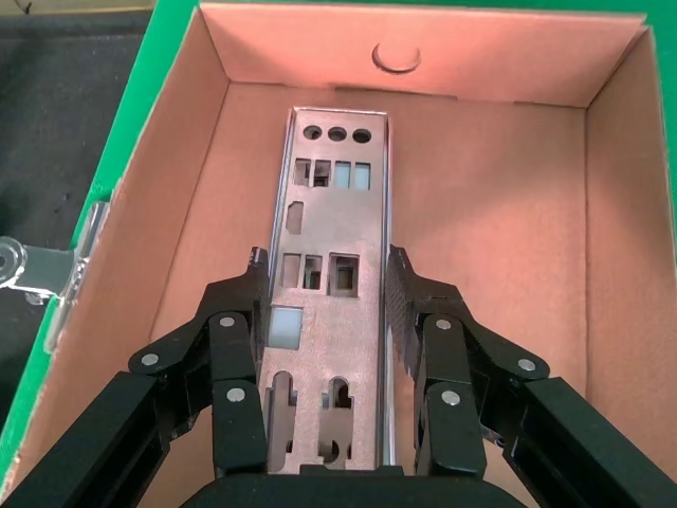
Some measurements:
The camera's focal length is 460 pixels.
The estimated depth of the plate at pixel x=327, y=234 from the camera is 0.181 m.
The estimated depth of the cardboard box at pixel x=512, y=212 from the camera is 0.203 m.
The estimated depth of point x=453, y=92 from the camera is 0.221 m.
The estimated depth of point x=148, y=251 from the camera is 0.187 m.
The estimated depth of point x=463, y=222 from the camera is 0.203 m.
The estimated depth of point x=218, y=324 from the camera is 0.118 m.
